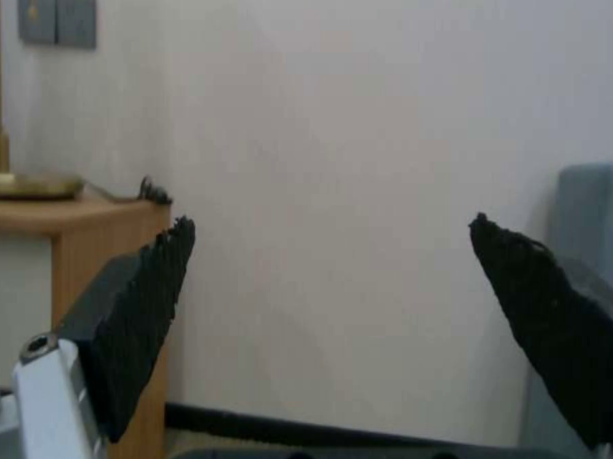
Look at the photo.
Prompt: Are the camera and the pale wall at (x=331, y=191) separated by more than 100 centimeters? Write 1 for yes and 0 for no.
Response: 0

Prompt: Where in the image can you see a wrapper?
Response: I can't tell, because I don't see any wrapper.

